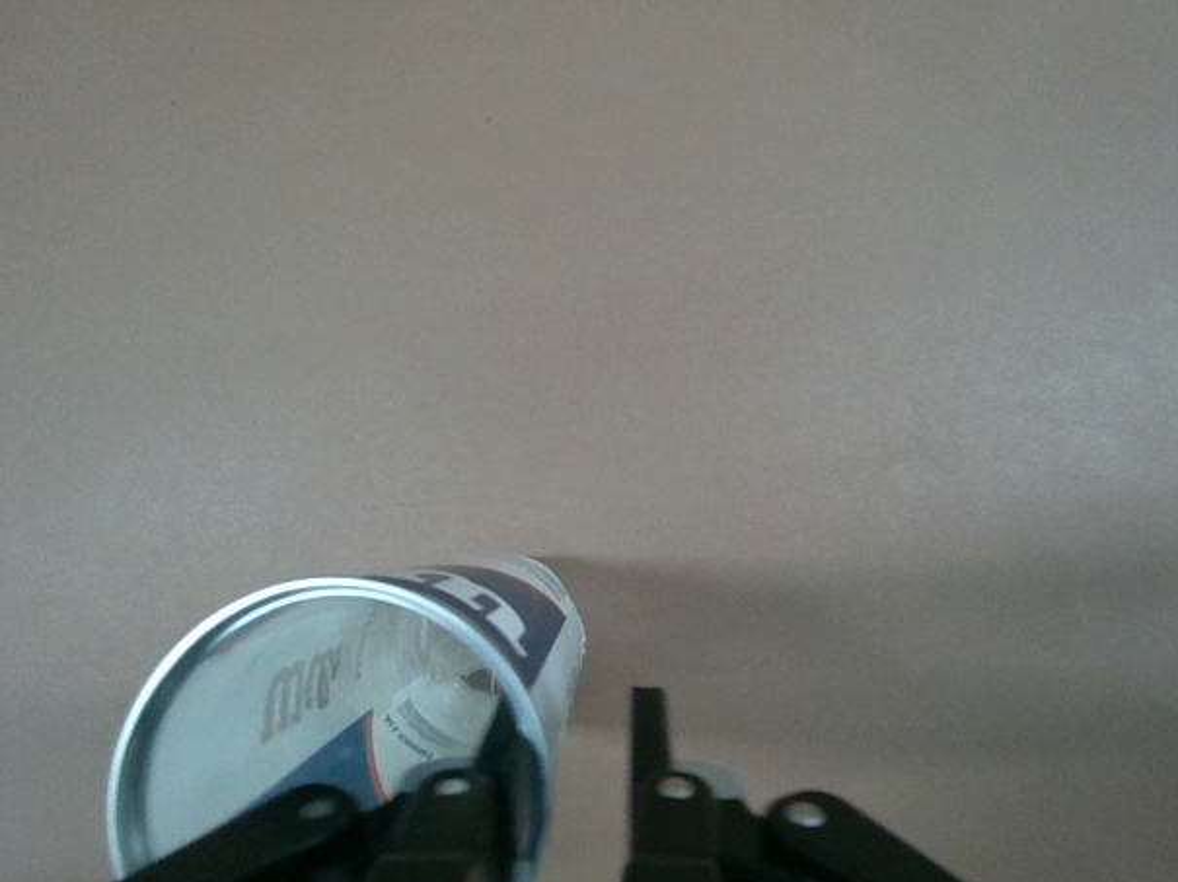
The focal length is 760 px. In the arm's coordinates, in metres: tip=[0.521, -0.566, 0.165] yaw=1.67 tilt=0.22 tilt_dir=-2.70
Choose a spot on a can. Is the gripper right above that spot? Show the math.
Can: at (489, 610)
Where the gripper would land: (637, 661)
Offset right in the picture ≈ -0.017 m
Offset up in the picture ≈ 0.034 m
Picture right, in the arm's axes = (cos(yaw), sin(yaw)) = (cos(1.67), sin(1.67)) = (-0.099, 0.995)
Picture up, in the arm's axes = (-sin(yaw), cos(yaw)) = (-0.995, -0.099)
Move = offset right × picture right + offset up × picture up = -0.017 × (-0.099, 0.995) + 0.034 × (-0.995, -0.099) = (-0.032, -0.020) m
New position = tip + move = (0.521, -0.566) + (-0.032, -0.020) = (0.489, -0.586) m
Distance to move = √((-0.032)² + (-0.020)²) = 0.038 m
Lined up (within 0.02 m)? 0.038 ≥ 0.02, so no
